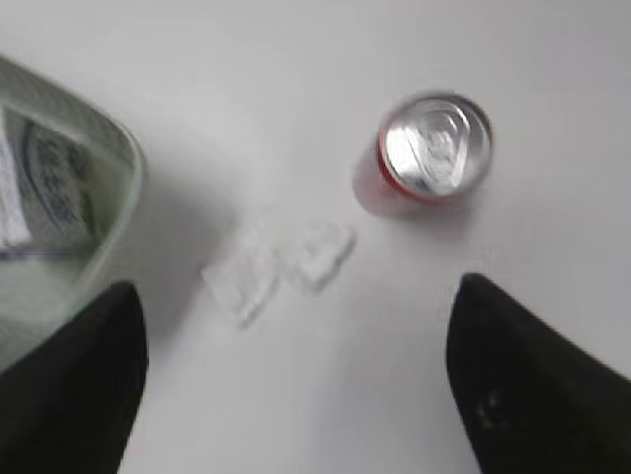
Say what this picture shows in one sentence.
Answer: A blurry view from above shows a red and silver drink can, two small crumpled white pieces and part of a pale bin with something inside, with dark gripper fingers at the lower corners.
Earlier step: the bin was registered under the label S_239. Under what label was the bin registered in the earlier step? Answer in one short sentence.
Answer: The bin was registered under the label S_239.
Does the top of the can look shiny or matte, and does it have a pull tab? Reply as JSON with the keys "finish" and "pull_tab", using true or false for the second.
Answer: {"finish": "shiny", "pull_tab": true}
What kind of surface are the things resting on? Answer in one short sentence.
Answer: They are resting on a plain, pale surface.
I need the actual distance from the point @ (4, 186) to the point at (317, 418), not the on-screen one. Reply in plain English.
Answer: Straight line: 0.244 meters.
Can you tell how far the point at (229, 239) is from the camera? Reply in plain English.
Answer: The camera is 0.406 meters from the point at (229, 239).
